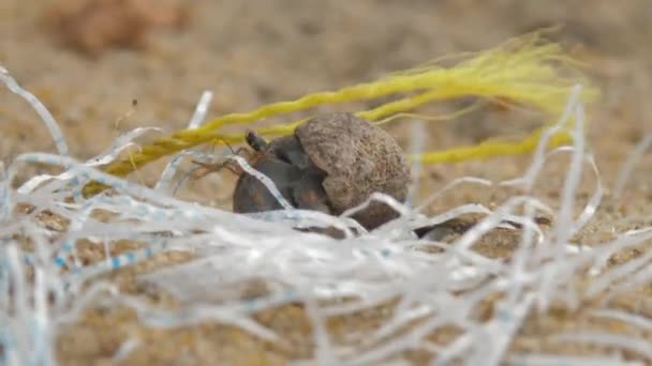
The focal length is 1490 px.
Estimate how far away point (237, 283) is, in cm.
21.2
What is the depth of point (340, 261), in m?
0.21
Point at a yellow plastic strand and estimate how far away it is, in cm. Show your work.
Position in the image: (432, 84)
Opposite edges: (85, 191), (591, 88)
Apparent size = sqrt((591 - 85)^2 + (191 - 88)^2) = 516 px
Real size: about 9.0 cm
Depth = focal length * real size / apparent size = 1490 * 9.0 / 516 = 26.0 cm
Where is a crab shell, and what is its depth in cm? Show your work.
Position in the image: (328, 170)
Opposite edges: (240, 177), (408, 164)
Apparent size = sqrt((408 - 240)^2 + (177 - 164)^2) = 169 px
Real size: about 2.7 cm
Depth = focal length * real size / apparent size = 1490 * 2.7 / 169 = 23.8 cm
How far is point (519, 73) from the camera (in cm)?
26.3
